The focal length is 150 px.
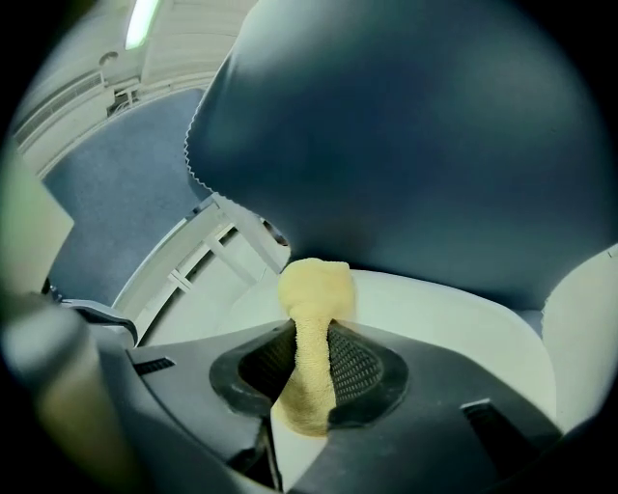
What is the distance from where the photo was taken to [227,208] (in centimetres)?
26.5

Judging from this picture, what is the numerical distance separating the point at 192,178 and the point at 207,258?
2020 mm

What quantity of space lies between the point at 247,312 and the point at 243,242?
1.58 m

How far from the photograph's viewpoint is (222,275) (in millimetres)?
1320

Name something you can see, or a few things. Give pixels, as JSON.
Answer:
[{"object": "cloth", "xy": [313, 317]}, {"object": "seat", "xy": [453, 324]}, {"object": "backrest", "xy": [416, 145]}]

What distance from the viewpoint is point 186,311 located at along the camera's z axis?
3.651 feet

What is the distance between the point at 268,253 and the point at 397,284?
0.28m

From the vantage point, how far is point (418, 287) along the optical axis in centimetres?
12.5

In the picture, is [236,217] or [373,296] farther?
[236,217]

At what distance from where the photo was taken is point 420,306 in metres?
0.11

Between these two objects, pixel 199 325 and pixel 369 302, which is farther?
pixel 199 325

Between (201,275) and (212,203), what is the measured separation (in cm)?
169.4

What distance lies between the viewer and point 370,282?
15.2cm

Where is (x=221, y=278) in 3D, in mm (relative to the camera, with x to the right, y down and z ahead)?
(-894, 312, 1295)

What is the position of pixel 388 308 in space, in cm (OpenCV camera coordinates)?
(7.5, 6.0, 12.6)

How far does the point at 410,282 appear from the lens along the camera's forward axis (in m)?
0.13

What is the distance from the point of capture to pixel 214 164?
0.469 feet

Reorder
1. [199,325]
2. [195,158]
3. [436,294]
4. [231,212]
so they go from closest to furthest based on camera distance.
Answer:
[436,294] < [195,158] < [231,212] < [199,325]
